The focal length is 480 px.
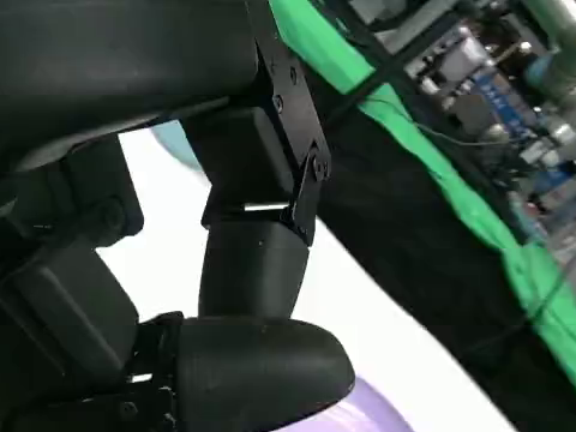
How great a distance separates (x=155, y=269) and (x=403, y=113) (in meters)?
0.690

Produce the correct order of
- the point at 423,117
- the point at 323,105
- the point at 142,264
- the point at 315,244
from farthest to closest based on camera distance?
the point at 423,117 > the point at 323,105 > the point at 315,244 > the point at 142,264

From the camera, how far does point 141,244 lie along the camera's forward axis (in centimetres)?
26.9

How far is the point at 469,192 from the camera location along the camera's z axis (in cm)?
84.9

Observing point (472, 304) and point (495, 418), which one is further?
point (472, 304)

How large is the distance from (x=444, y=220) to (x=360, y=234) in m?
0.129

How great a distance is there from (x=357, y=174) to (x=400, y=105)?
209 millimetres

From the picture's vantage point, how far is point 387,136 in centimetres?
72.6

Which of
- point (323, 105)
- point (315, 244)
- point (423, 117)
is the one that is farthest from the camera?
point (423, 117)

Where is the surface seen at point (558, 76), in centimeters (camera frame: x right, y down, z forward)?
(59.7, -31.1, 106.1)

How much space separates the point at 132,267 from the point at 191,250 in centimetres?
5.8

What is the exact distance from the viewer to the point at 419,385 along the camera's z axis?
0.454m

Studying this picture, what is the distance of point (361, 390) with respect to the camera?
31.0cm

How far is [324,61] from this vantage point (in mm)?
709

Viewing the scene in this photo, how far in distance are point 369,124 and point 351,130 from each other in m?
0.028

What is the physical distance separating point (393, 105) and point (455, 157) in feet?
0.799

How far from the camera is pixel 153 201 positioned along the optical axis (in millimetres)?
307

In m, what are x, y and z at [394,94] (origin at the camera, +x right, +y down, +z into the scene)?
(0.191, -0.221, 0.863)

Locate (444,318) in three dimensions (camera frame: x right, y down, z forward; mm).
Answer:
(254, 167, 781)

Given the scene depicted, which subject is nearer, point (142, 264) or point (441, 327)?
point (142, 264)

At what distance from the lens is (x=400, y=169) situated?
73.2 cm

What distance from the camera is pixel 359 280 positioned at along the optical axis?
511 millimetres

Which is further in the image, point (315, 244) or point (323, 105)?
point (323, 105)
